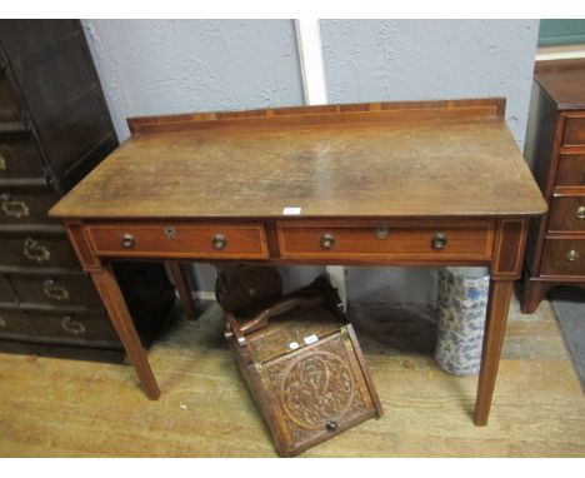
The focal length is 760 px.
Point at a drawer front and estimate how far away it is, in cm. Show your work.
Pixel: (386, 240)
Endpoints: (279, 240), (491, 240)
Span in pixels = 491 - 279 = 212 px
True span: about 53.3 cm
Distance from the camera = focal length * true span / span in pixels = 760 * 53.3 / 212 = 191.1 cm
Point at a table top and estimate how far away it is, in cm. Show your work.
Pixel: (316, 167)
Endpoints: (50, 212), (523, 159)
Span in pixels = sqrt((523 - 50)^2 + (212 - 159)^2) = 476 px
True span: about 129.5 cm
Distance from the camera = focal length * true span / span in pixels = 760 * 129.5 / 476 = 206.8 cm
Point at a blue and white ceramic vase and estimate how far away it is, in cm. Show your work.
Pixel: (461, 319)
Endpoints: (458, 374), (465, 268)
Span in pixels = sqrt((465 - 458)^2 + (374 - 268)^2) = 106 px
True span: about 32.7 cm
Distance from the camera = focal length * true span / span in pixels = 760 * 32.7 / 106 = 234.5 cm
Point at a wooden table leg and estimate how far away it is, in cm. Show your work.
Pixel: (491, 345)
Endpoints: (479, 424), (503, 280)
Span in pixels = sqrt((503 - 479)^2 + (424 - 280)^2) = 146 px
True span: about 39.1 cm
Distance from the camera = focal length * true span / span in pixels = 760 * 39.1 / 146 = 203.5 cm
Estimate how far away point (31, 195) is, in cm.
228.7
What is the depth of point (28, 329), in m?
2.668
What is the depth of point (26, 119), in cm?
212.4
